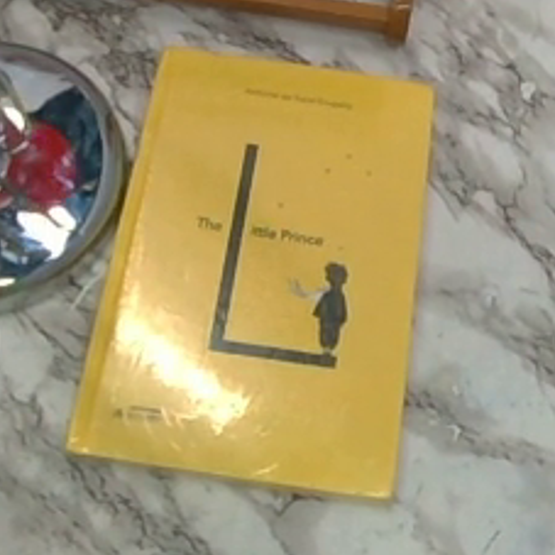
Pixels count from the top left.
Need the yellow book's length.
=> 21.2 centimeters.
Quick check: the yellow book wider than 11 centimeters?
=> Yep.
